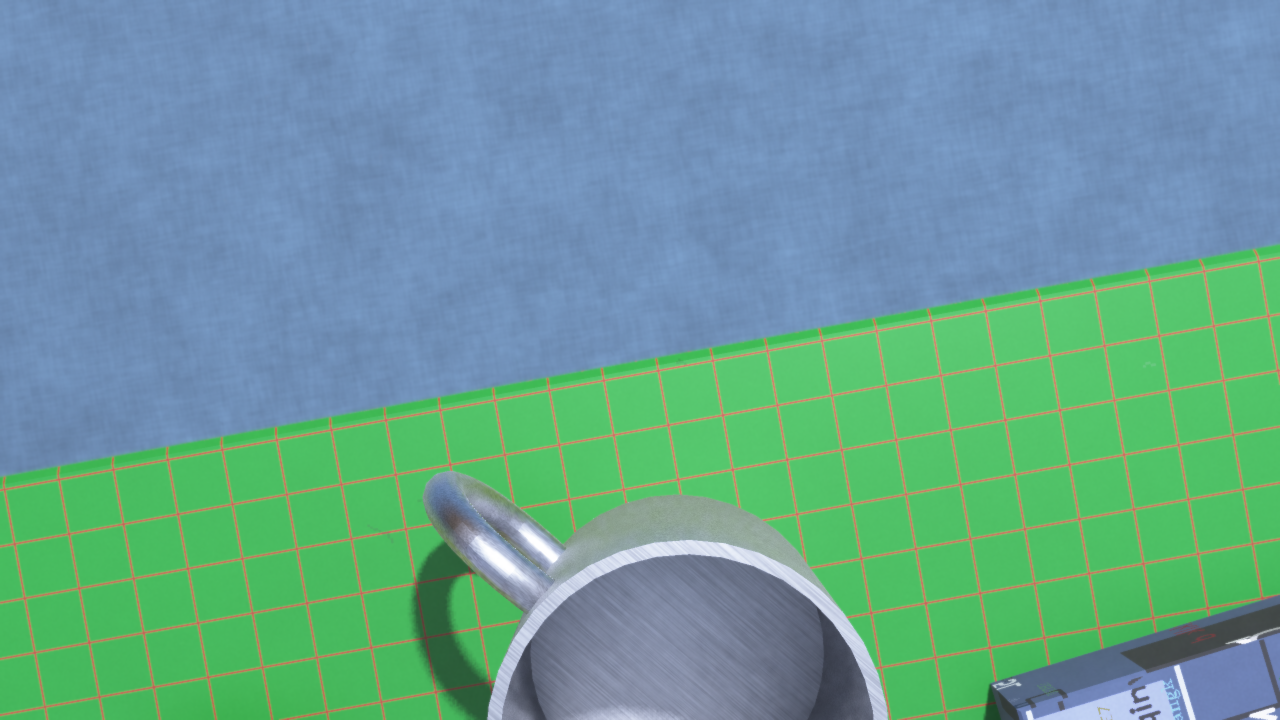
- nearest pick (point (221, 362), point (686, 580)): point (686, 580)
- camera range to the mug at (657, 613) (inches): 19.7
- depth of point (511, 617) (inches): 19.9
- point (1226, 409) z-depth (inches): 19.9
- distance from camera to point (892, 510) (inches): 19.9
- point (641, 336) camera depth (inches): 56.1
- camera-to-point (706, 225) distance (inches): 56.0
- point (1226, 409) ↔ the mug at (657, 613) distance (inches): 6.5
